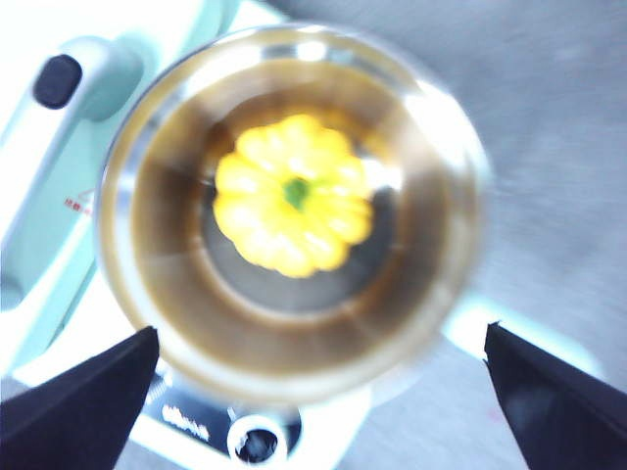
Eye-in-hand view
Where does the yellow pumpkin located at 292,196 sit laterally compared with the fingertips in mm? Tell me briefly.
From here, 14 mm to the left.
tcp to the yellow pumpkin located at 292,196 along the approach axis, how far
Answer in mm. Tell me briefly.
Approximately 93 mm.
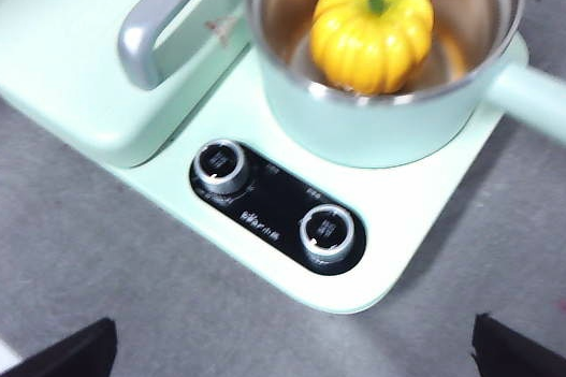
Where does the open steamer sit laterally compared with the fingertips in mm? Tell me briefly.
From here, 52 mm to the right.
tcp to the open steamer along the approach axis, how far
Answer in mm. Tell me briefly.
Approximately 158 mm.
